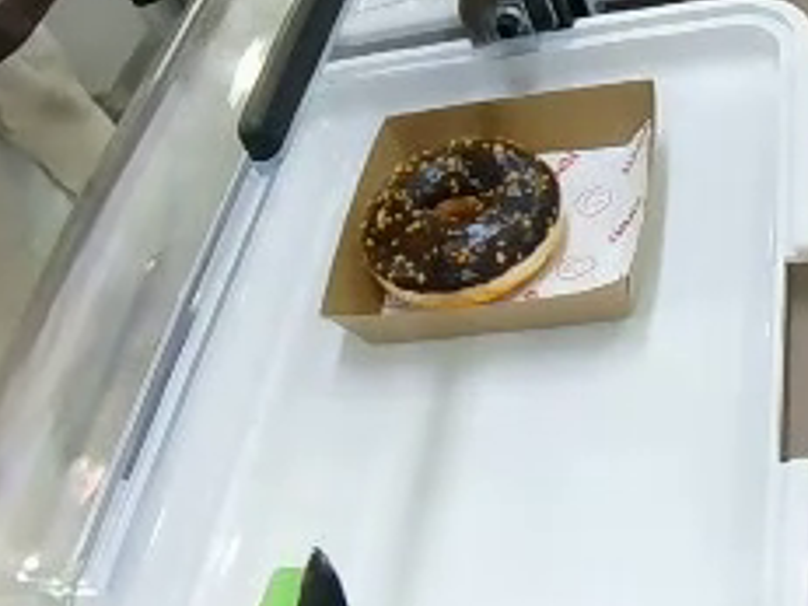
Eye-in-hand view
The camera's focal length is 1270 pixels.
Input: Let me know whether the chocolate donut @ [466, 218] exceeds 22 centimeters in width.
Output: No.
Input: Find the distance between the white tray @ [568, 527] and the camera.
Output: 46 centimeters.
